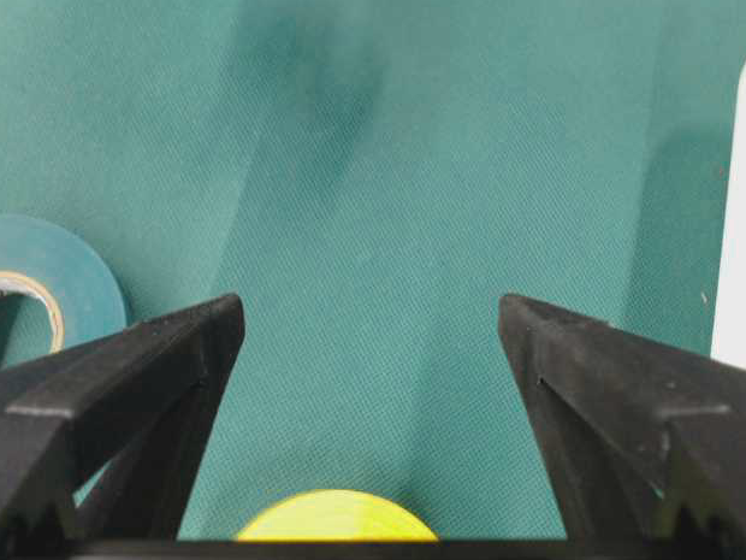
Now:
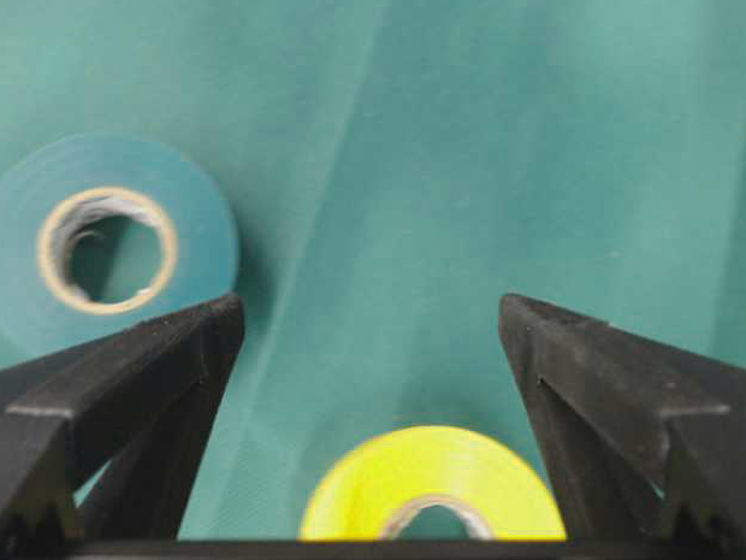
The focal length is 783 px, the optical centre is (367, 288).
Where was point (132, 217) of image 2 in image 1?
[23, 296]
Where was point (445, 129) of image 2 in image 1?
[340, 186]
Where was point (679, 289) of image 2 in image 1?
hidden
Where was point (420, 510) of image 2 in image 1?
out of view
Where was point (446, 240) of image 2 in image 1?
[344, 297]
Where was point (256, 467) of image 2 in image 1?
hidden
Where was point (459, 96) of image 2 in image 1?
[352, 153]
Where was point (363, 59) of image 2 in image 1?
[256, 121]
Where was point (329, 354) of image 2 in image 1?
[229, 420]
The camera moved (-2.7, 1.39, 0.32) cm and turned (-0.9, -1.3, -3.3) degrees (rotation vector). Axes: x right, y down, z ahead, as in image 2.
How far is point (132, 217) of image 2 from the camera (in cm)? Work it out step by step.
Match in image 1: (23, 296)
Lens distortion: small
With the camera's turn undone = (23, 296) rotated by (0.9, 1.3, 3.3) degrees = (44, 265)
Disparity in x = 44 - 132 = -88 px
Pixels from centre = 44 - 367 = -323 px
Depth = (focal length * move right - pixels from centre * move ahead) / disparity = (783 * (-2.7) - (-323) * 0.32) / (-88) = (-2114.1 - (-103.36)) / (-88) = -2010.74 / (-88) = 22.8 cm
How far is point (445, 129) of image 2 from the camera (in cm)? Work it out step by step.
Match in image 1: (340, 186)
Lens distortion: small
With the camera's turn undone = (340, 186) rotated by (0.9, 1.3, 3.3) degrees = (364, 173)
Disparity in x = 364 - 445 = -81 px
Pixels from centre = 364 - 367 = -3 px
Depth = (focal length * move right - pixels from centre * move ahead) / disparity = (783 * (-2.7) - (-3) * 0.32) / (-81) = (-2114.1 - (-0.96)) / (-81) = -2113.14 / (-81) = 26.1 cm
